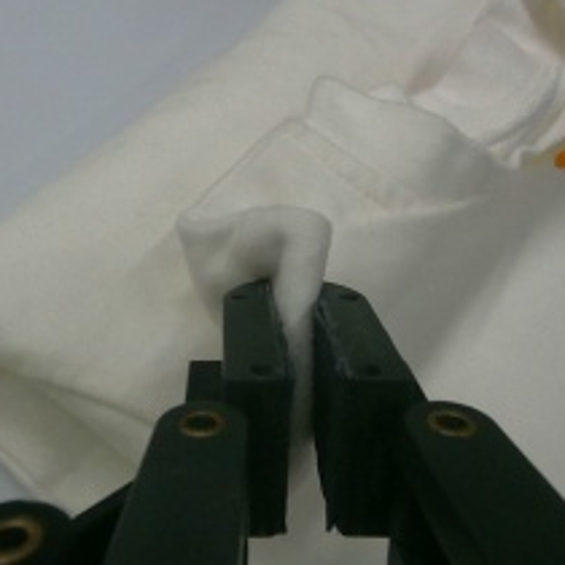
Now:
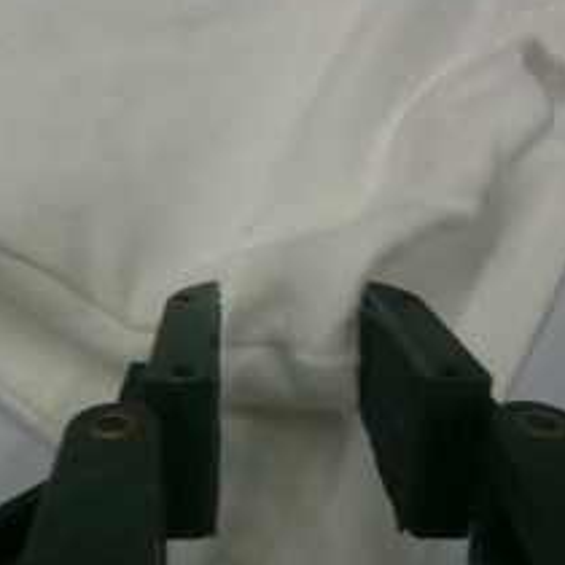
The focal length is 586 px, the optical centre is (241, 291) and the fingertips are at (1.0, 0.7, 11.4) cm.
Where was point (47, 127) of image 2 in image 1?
[183, 300]
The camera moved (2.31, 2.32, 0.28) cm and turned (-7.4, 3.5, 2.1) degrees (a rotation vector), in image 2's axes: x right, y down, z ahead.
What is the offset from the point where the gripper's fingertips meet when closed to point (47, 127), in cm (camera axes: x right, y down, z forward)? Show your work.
Match in image 1: (183, 300)
Lens distortion: small
Corrected for the turn = (183, 300) rotated by (7.4, -3.5, -2.1) degrees = (145, 227)
Parallax in y = 227 - 127 = 100 px
Pixels from centre = 227 - 291 = -64 px
Depth = (focal length * move down - pixels from centre * move ahead) / parallax = (586 * 2.32 - (-64) * 0.28) / 100 = (1359.52 - (-17.92)) / 100 = 1377.44 / 100 = 13.8 cm
Right of the camera = (x - centre x) * depth / focal length = (47 - 241) * 13.8 / 586 = -4.6 cm
Down from the camera = (y - centre y) * depth / focal length = (127 - 291) * 13.8 / 586 = -3.9 cm
Offset = (right, down, depth) - fingertips = (-4.6, -3.9, 13.8) - (1.0, 0.7, 11.4) = (-5.6, -4.6, 2.4) cm
Is that point where the fingertips would close? no
